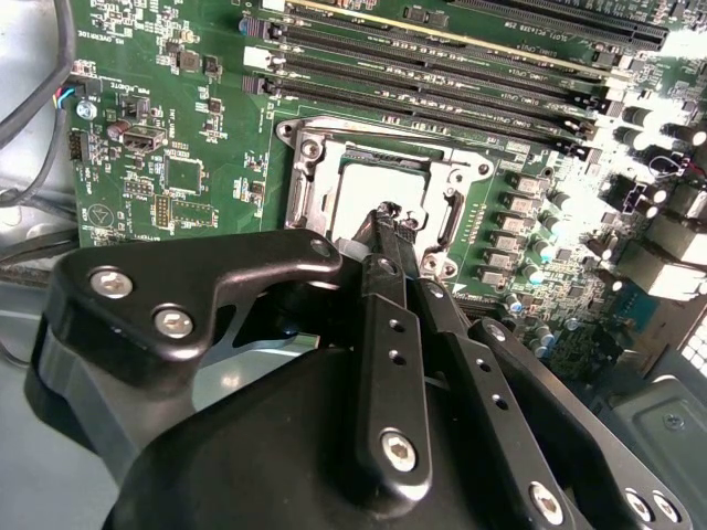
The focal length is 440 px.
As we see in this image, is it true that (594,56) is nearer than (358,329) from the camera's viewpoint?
No

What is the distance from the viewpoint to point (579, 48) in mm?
184

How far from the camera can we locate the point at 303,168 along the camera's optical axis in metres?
0.201

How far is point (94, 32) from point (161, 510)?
0.195 metres

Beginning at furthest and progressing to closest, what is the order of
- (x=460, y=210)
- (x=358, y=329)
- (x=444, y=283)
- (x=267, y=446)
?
1. (x=444, y=283)
2. (x=460, y=210)
3. (x=358, y=329)
4. (x=267, y=446)

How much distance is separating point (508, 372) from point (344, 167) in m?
0.124

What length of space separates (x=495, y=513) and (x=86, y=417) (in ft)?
0.216

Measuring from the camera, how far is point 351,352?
0.092 meters

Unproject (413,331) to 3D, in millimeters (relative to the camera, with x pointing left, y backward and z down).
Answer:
(-14, -97, 15)

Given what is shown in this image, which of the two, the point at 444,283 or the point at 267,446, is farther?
the point at 444,283

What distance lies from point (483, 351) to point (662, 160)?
6.43 inches

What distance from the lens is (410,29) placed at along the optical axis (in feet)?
0.585

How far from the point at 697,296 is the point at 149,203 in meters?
0.271

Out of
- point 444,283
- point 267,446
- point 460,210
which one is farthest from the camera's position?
point 444,283

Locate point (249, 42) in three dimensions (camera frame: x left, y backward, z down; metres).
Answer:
(0.043, -0.180, -0.091)

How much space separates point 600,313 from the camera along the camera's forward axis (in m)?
0.250

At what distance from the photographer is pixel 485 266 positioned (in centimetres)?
23.2

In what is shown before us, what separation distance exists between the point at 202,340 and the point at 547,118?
0.185 meters

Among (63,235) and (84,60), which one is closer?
(84,60)

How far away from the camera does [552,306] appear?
0.247 metres

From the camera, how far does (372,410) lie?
69mm

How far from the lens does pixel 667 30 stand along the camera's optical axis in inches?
6.85

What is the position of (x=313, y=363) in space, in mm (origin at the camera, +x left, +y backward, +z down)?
(8, -85, 20)
